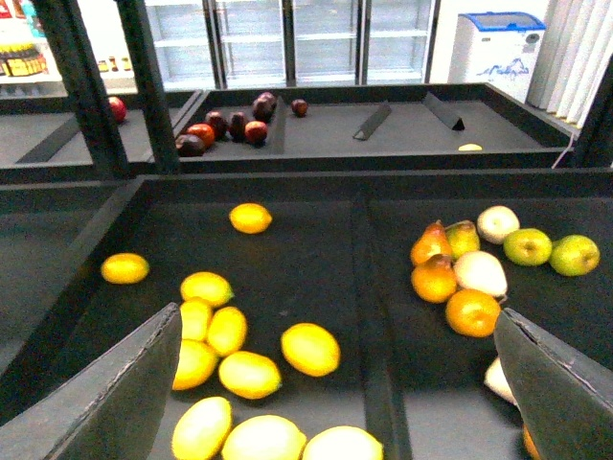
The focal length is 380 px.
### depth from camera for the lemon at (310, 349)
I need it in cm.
~51.0 cm

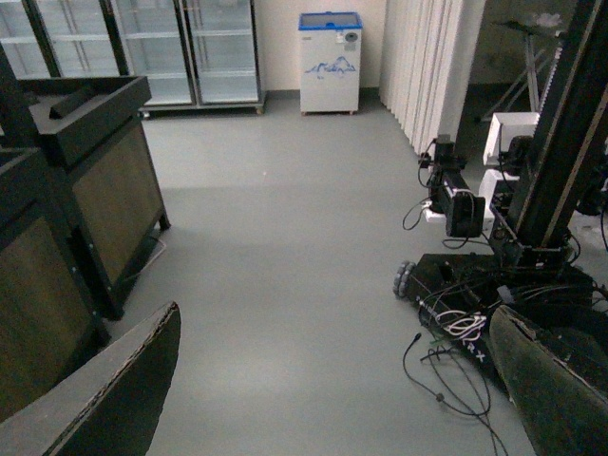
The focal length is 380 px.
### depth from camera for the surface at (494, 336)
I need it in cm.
~10.0 cm

